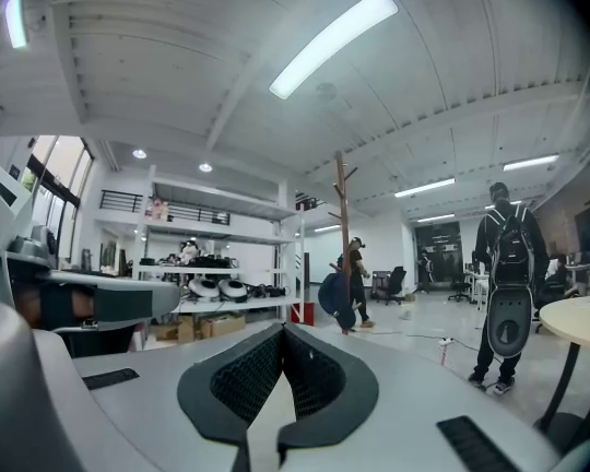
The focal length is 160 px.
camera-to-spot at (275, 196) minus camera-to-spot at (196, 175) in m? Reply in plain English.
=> Along the optical axis, the spot at (275, 196) is offset behind the spot at (196, 175) by 1.18 m.
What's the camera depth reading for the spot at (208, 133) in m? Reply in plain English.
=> The spot at (208, 133) sits 1.95 m from the camera.
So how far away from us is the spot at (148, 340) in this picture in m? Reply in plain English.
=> The distance from the camera to the spot at (148, 340) comes out to 1.20 m.
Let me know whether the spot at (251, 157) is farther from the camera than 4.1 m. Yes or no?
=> no
